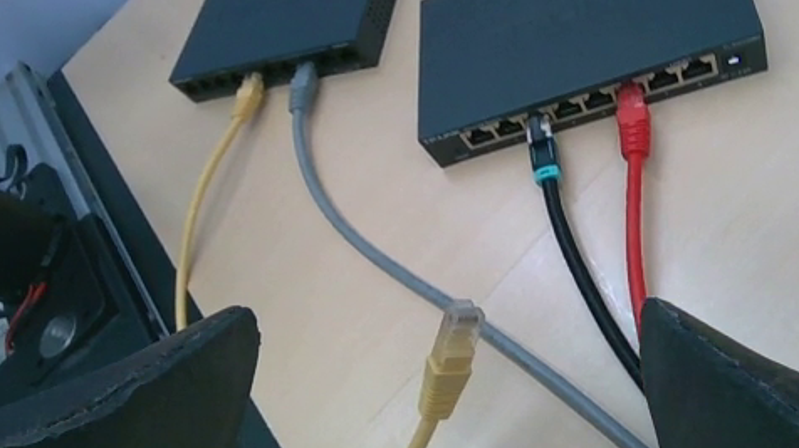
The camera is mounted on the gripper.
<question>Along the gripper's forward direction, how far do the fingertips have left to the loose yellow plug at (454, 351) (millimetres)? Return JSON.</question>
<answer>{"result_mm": 23}</answer>
